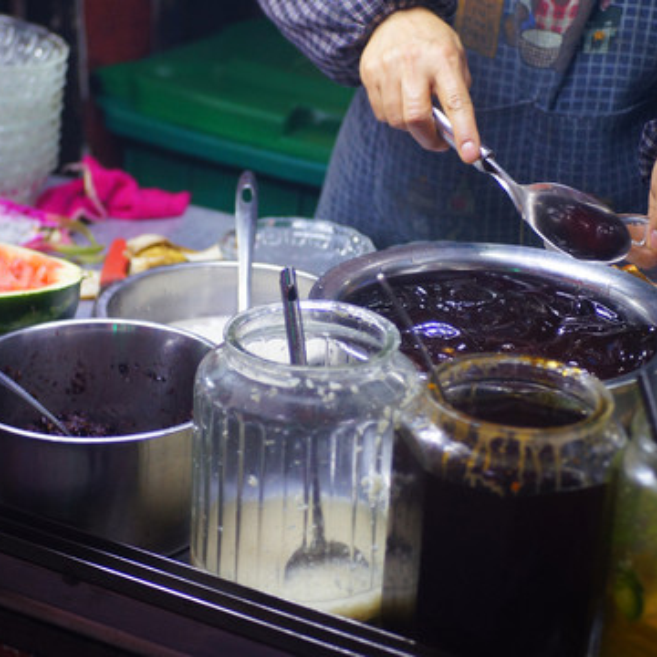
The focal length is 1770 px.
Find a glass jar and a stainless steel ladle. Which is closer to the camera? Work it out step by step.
Glass jar: at (298, 455), depth ≈ 116.6 cm
Stainless steel ladle: at (557, 210), depth ≈ 154.7 cm
Depths: 116.6 < 154.7
Closer to the camera: glass jar
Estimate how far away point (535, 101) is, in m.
1.911
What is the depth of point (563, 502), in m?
1.078
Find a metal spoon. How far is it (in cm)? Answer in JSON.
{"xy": [316, 530], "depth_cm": 118.8}
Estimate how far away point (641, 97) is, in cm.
191.0
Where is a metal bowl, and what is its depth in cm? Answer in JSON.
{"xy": [548, 269], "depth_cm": 141.6}
